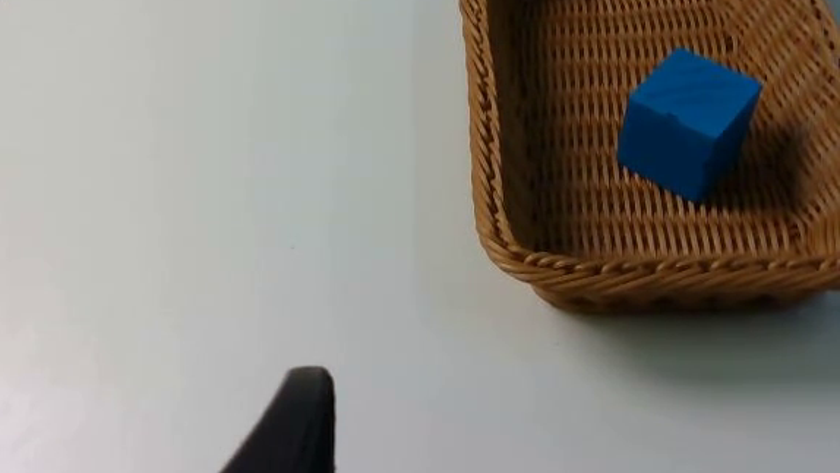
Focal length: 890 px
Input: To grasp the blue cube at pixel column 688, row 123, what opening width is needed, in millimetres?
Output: 67
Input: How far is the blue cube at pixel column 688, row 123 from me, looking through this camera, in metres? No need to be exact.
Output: 0.46
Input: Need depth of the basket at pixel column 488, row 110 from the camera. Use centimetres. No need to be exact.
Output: 48
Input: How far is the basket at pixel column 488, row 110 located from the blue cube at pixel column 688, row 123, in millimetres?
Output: 101
